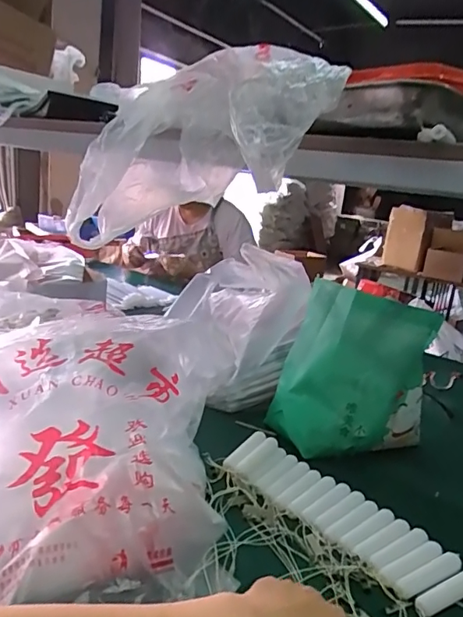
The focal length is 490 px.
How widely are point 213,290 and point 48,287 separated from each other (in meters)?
0.354

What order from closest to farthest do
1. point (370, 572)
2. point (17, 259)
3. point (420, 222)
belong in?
point (370, 572), point (17, 259), point (420, 222)

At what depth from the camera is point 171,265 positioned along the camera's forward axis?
5.223 feet

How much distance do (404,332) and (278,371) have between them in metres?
0.283

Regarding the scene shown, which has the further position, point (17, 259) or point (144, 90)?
point (17, 259)

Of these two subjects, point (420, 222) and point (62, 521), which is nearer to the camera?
point (62, 521)

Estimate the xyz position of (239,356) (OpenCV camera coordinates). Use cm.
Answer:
(1.3, 7.6, 78.3)

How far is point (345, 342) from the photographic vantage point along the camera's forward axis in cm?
66.1

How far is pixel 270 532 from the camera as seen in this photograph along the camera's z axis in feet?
1.750

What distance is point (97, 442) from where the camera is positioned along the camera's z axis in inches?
19.14

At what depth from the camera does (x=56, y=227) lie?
7.296 ft

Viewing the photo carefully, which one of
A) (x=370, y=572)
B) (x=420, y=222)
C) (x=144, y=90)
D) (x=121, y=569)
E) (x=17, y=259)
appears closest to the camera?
(x=121, y=569)

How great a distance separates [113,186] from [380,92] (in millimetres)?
342

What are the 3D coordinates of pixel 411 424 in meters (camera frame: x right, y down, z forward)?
(0.262, 0.168, 0.717)

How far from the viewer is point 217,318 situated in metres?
0.861

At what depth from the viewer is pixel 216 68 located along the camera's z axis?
1.752ft

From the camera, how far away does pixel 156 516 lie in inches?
17.81

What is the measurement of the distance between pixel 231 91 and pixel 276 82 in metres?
0.047

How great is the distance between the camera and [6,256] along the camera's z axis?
1028 mm

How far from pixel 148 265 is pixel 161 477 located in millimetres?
1394

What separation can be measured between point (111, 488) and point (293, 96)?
41.1cm

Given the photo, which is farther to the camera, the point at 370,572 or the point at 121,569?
the point at 370,572

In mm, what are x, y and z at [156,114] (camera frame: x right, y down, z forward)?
(-90, -232, 589)
